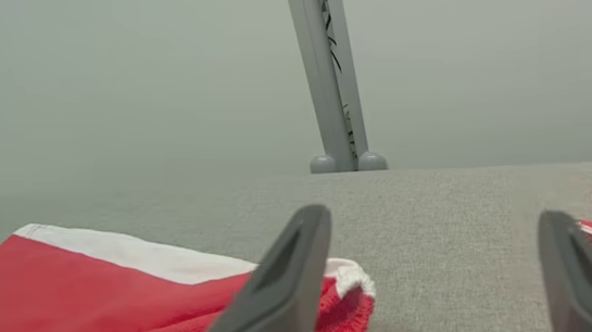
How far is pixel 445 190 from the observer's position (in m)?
0.391

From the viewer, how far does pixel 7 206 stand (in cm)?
55.8

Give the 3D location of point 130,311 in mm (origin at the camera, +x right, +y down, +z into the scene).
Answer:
(-75, 68, 271)

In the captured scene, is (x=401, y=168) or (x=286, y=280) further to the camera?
(x=401, y=168)

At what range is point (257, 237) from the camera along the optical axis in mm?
378

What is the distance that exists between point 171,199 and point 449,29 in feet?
1.213

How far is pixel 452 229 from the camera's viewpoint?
13.14 inches

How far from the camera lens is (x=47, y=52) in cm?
82.5

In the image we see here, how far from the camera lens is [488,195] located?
37.0 centimetres

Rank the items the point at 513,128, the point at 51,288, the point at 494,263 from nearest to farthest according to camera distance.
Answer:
the point at 494,263 → the point at 51,288 → the point at 513,128

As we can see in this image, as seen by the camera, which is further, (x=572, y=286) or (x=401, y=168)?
(x=401, y=168)

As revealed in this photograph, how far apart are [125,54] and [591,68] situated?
1.970 feet

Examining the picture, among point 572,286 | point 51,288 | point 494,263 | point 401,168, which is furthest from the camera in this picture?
point 401,168

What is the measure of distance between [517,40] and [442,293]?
0.432m

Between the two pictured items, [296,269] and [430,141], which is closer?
[296,269]

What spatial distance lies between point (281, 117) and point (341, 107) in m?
0.082

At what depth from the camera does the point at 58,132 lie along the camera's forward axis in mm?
892

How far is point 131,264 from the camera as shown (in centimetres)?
34.1

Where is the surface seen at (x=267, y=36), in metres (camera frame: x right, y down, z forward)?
(-0.032, -0.162, 0.707)

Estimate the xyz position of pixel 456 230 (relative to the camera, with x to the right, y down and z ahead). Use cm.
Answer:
(10.1, 4.1, 33.0)

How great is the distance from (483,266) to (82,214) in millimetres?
343

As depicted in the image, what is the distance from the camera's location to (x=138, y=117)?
32.79 inches

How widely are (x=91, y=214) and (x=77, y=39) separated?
391 millimetres
